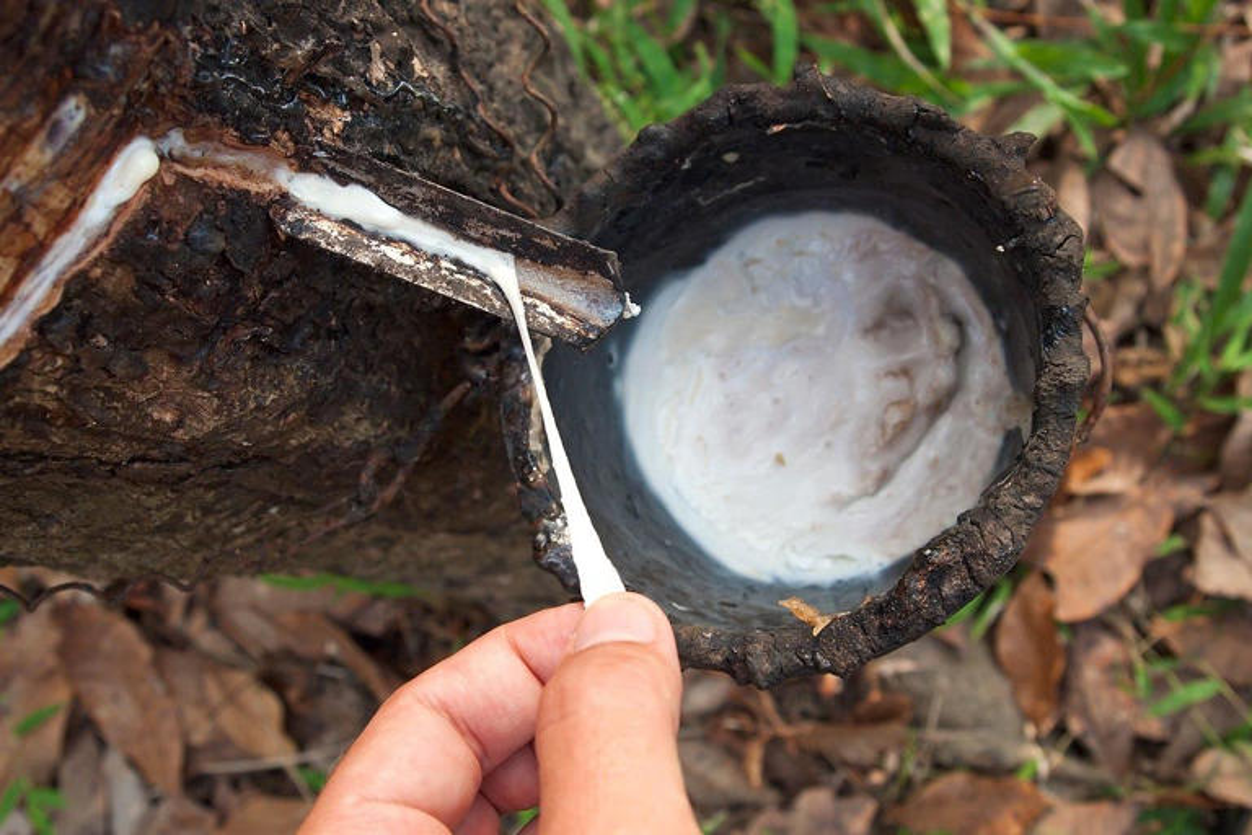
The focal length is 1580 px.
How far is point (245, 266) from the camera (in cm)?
28.6
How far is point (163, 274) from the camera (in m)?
0.277
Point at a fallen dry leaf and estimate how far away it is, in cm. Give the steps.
Location: (123, 690)
Opposite edges: (74, 605), (180, 791)
Span in pixels = √((180 − 74)² + (791 − 605)²) = 214 px
Physical span ≈ 6.6 cm
Depth = focal length × physical span / span in pixels = 1580 × 6.6 / 214 = 48.7 cm
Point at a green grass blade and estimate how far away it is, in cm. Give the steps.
Location: (1042, 77)
Opposite edges: (970, 18), (1112, 126)
Span in pixels = √((1112 − 970)² + (126 − 18)²) = 178 px
Physical span ≈ 5.0 cm
Depth = focal length × physical span / span in pixels = 1580 × 5.0 / 178 = 44.4 cm
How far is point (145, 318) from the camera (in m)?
0.281
